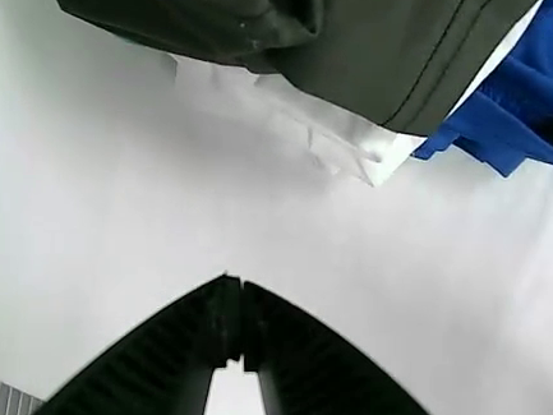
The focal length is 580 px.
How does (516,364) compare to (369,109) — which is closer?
(369,109)

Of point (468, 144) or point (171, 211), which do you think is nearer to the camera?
point (468, 144)

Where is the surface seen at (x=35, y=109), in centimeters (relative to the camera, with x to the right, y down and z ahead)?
(-11.8, -4.8, 28.2)

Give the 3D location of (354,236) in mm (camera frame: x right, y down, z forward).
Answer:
(33, 13, 248)

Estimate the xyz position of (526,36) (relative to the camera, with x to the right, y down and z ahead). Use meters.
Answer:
(0.084, -0.058, 0.197)

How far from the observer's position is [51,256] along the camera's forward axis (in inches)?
11.45

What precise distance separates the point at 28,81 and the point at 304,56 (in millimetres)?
186

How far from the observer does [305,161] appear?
249 mm

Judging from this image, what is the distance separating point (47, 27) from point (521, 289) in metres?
0.241

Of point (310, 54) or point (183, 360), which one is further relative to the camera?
point (310, 54)

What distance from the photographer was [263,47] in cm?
14.7

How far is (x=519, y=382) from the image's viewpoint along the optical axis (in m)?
0.238

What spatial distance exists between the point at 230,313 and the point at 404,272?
135mm

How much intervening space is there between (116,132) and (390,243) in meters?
0.136

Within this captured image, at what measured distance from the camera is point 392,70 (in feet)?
0.510

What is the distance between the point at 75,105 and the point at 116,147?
1.14 inches

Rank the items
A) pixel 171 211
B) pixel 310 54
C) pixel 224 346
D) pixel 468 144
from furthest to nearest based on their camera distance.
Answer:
pixel 171 211
pixel 468 144
pixel 310 54
pixel 224 346

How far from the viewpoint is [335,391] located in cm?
9.6

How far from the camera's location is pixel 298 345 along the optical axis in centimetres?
11.0

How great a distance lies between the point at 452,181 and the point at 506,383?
0.087 m

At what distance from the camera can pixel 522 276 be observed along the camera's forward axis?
9.13 inches

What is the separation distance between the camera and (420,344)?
0.810 ft

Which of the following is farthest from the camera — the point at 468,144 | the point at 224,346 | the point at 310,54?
the point at 468,144
